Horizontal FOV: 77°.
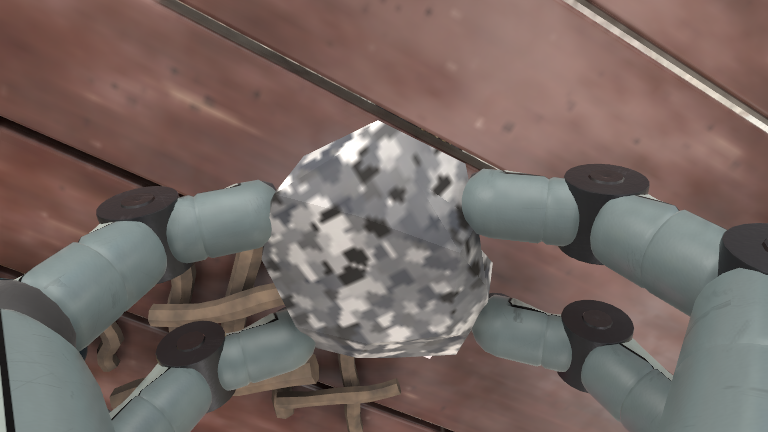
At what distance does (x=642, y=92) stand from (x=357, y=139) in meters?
0.159

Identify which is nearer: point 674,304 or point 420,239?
point 674,304

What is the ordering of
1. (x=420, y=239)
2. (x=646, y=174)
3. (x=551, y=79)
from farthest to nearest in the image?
1. (x=646, y=174)
2. (x=551, y=79)
3. (x=420, y=239)

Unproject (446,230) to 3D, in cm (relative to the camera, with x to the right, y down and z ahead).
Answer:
(1.3, 0.3, 10.4)

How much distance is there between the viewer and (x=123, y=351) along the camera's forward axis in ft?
0.882

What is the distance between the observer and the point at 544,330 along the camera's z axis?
117 millimetres

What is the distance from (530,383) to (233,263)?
7.18 inches

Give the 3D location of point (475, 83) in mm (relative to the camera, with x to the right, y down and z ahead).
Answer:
(38, -55, 203)

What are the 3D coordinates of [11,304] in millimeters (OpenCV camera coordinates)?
(-55, 13, 72)

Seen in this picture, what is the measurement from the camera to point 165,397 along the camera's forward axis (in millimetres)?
104

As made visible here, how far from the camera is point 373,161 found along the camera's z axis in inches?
4.02

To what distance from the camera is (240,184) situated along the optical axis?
0.353 ft

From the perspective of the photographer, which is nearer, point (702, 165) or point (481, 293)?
point (481, 293)

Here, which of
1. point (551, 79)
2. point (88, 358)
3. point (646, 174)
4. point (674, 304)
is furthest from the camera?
point (88, 358)

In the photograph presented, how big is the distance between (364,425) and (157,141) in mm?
203

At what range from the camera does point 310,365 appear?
0.242 meters

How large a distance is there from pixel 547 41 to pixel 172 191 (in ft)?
0.516

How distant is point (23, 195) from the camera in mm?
224

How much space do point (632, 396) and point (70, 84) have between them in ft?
0.743

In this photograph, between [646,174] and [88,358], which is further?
[88,358]

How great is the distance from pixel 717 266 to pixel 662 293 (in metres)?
0.011

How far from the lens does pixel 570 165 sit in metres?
0.220

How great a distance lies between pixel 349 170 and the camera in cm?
10.1
